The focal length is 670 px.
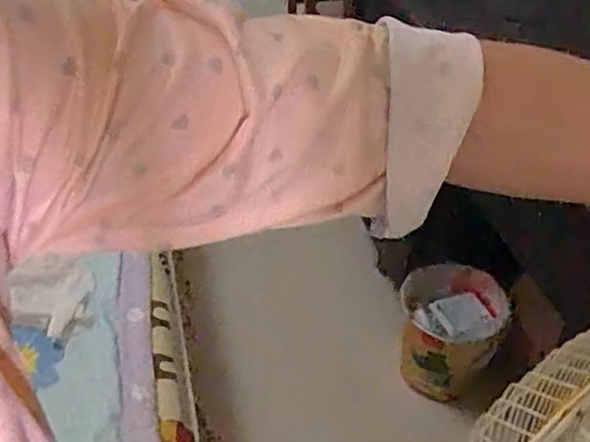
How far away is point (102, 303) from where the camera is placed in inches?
43.82

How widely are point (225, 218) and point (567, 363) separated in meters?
0.18

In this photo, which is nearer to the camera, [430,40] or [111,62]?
[111,62]

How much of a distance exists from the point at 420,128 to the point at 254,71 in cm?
8.4

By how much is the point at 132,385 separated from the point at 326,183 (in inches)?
29.48

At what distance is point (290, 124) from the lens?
272 millimetres

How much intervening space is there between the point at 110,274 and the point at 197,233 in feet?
2.83

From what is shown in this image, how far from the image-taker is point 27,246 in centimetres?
28.7

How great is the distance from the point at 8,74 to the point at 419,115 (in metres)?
0.17

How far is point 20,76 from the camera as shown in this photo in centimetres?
21.9

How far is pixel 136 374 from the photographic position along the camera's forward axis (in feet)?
3.22

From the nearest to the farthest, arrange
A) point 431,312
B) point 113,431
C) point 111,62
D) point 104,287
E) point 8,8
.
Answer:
point 8,8, point 111,62, point 113,431, point 104,287, point 431,312

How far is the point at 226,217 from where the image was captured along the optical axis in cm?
30.8

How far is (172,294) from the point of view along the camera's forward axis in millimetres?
1239

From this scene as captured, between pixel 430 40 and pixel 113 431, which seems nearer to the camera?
pixel 430 40

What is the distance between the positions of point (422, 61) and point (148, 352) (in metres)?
0.82

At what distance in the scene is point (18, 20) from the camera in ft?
0.70

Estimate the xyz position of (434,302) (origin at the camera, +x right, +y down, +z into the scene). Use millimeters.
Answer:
(297, 174, 1432)

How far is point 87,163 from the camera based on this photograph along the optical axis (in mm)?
244

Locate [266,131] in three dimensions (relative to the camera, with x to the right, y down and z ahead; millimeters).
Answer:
(-11, -36, 265)

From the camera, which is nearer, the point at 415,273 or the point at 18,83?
the point at 18,83

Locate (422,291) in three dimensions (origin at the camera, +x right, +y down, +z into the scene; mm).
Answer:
(285, 159, 1498)

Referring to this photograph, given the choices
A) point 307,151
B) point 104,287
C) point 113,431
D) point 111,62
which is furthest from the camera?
point 104,287
